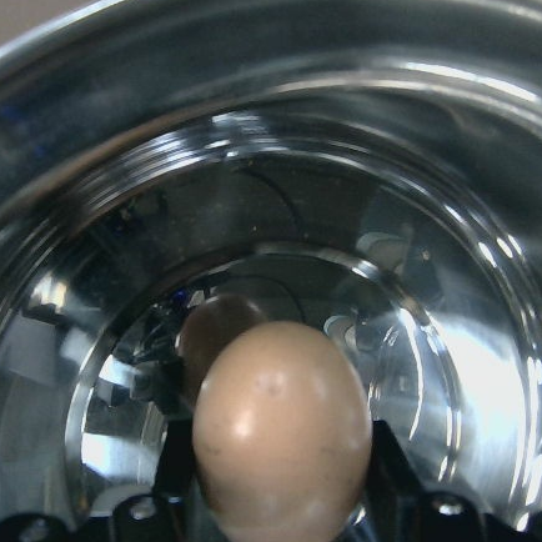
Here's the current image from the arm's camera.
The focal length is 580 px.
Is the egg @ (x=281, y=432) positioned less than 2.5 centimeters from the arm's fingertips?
No.
